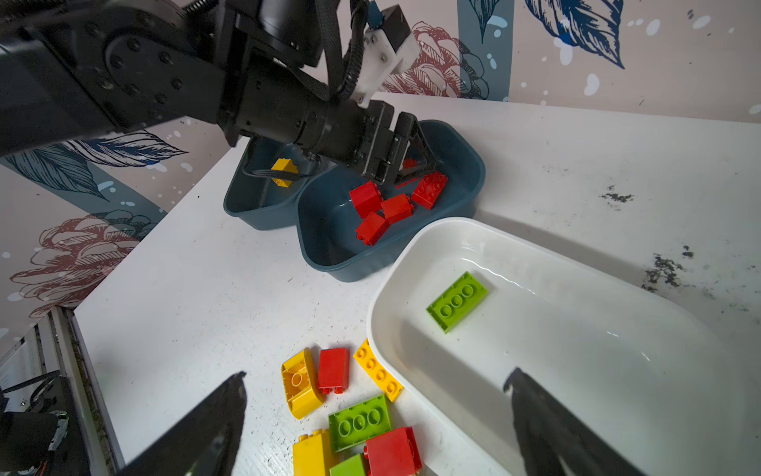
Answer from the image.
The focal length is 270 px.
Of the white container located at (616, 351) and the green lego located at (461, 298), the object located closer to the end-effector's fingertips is the green lego.
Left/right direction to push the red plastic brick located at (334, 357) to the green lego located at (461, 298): right.
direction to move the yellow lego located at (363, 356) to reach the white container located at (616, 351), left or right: right
